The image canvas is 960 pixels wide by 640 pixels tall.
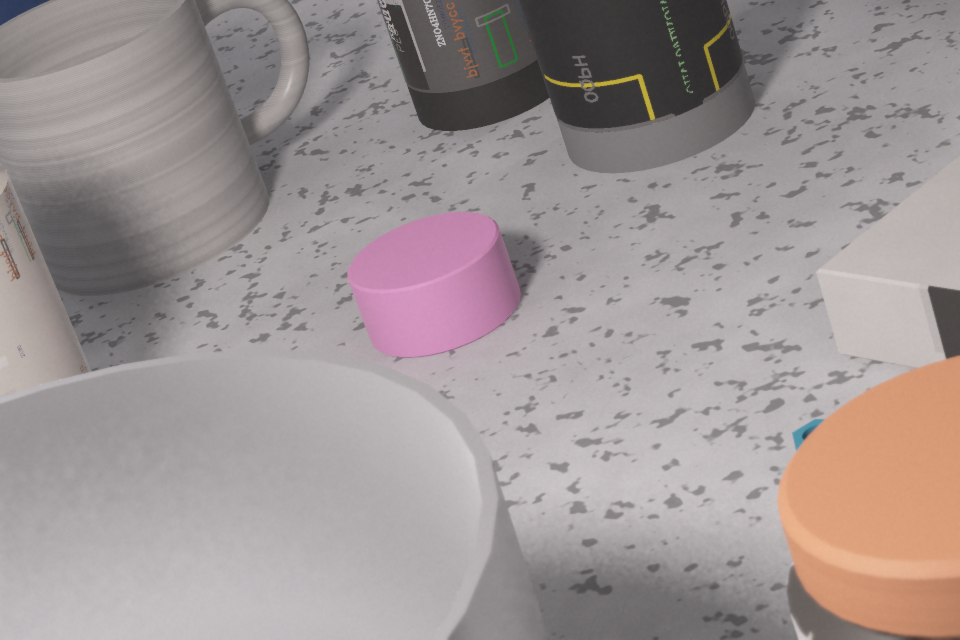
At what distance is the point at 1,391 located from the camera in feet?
2.451

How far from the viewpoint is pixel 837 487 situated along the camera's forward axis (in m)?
0.450

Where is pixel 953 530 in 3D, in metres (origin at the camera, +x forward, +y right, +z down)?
(0.429, 0.074, 0.033)

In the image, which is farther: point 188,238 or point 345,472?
point 188,238

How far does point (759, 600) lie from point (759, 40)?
0.344 metres

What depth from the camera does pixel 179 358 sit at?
57.3 centimetres

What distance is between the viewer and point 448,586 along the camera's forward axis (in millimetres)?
560

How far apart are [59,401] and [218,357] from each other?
39mm

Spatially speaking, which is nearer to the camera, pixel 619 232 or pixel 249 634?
pixel 249 634

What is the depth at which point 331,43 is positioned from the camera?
107.2cm

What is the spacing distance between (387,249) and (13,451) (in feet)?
0.824

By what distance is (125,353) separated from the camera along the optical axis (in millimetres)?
872

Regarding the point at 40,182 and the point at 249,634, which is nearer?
the point at 249,634

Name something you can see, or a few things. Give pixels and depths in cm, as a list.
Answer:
- mug (135, 136): 89.3 cm

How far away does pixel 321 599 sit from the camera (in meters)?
0.591

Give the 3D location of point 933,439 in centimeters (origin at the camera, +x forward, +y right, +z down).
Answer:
(45.4, 7.5, 2.0)

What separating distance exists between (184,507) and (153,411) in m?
0.024

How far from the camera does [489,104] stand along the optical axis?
3.096ft
